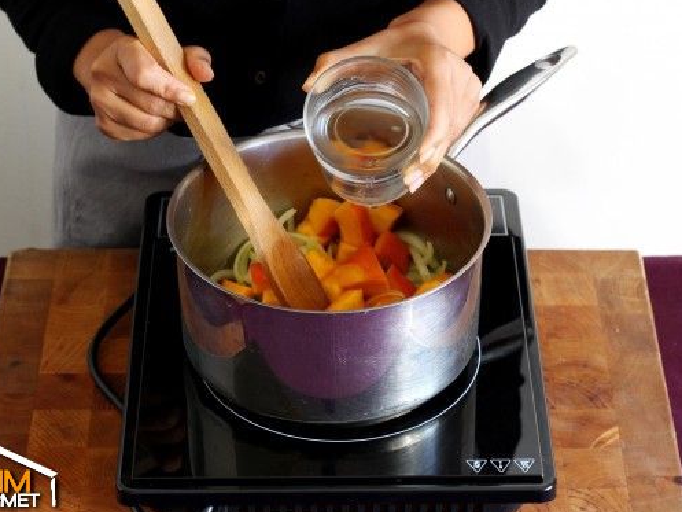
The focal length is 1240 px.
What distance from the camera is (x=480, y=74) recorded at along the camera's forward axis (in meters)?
1.18

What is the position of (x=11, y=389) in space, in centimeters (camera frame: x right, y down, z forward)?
(-29, 12, 108)

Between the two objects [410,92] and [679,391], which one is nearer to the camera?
[410,92]

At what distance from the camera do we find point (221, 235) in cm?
106

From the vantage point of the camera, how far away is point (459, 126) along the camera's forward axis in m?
0.99

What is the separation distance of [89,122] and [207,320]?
18.7 inches

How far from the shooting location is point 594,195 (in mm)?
1906

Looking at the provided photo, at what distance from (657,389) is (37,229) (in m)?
1.16

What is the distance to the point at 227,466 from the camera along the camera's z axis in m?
0.94

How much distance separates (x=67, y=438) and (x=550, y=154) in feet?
3.58

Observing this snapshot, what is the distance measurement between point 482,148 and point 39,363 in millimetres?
971

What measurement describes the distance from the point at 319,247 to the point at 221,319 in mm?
176

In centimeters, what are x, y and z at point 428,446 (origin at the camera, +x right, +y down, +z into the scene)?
(7, 15, 96)

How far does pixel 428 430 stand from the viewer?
0.97 m

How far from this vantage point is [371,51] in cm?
100

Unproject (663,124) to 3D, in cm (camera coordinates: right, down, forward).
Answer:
(50, -20, 192)

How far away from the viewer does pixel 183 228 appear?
100 centimetres

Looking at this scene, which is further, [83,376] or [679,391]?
[679,391]

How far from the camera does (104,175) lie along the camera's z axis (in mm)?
1321

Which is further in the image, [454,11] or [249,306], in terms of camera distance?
[454,11]

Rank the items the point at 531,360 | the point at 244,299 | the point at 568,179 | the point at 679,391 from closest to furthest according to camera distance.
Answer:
1. the point at 244,299
2. the point at 531,360
3. the point at 679,391
4. the point at 568,179

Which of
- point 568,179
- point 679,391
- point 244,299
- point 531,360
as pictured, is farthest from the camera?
point 568,179

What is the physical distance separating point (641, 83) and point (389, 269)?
1014 mm
